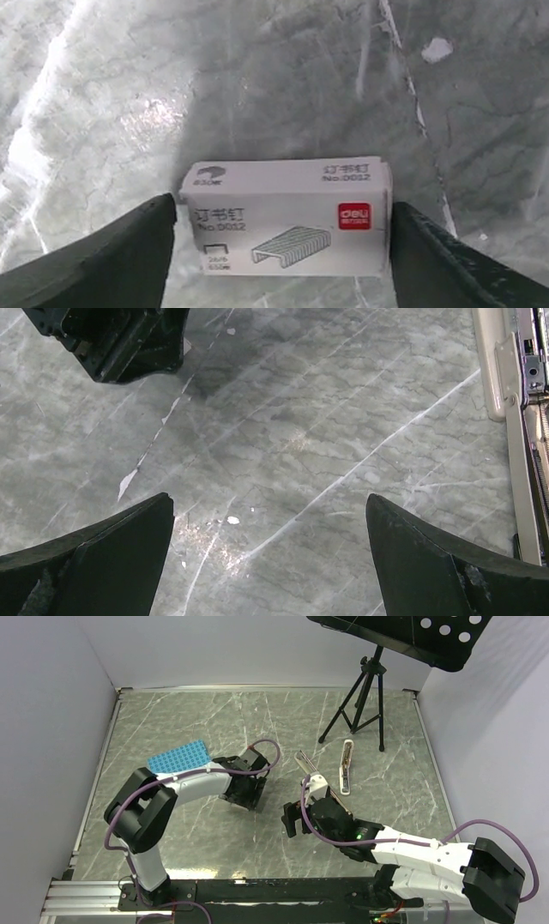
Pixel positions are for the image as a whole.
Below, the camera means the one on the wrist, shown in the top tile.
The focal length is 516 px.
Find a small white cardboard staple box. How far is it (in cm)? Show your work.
Location: (284, 178)
Edges: (189, 217), (390, 217)
Apparent size = 390 - 189 = 201 px
Physical size: about 5.3 cm
Depth = focal length * physical size / apparent size = 516 * 5.3 / 201 = 13.6 cm
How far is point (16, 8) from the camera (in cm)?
13.1
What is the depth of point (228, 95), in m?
0.138
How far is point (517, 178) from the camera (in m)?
0.143
